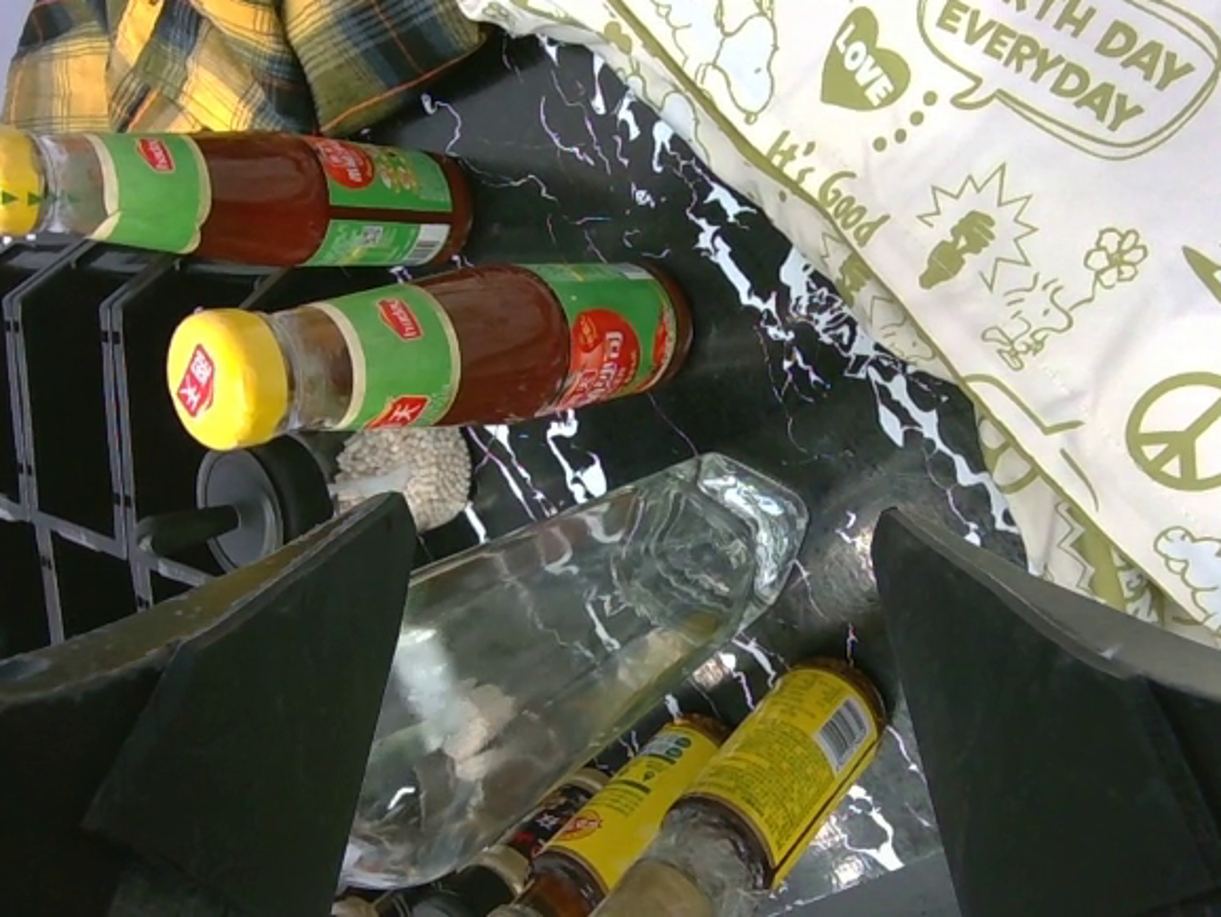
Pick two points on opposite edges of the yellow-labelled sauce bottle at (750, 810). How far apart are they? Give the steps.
True span ≈ 3.8 cm
Opposite edges: (700, 773), (804, 850)
Span in the image = √((804 - 700)² + (850 - 773)²) = 129 px
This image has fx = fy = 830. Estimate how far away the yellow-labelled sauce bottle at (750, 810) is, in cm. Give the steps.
Depth = focal length × true span / span in the image = 830 × 3.8 / 129 = 24.4 cm
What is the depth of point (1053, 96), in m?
0.212
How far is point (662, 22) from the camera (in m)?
0.277
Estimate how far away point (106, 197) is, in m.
0.262
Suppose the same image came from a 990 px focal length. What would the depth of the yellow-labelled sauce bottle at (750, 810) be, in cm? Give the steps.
Depth = focal length × true span / span in the image = 990 × 3.8 / 129 = 29.2 cm
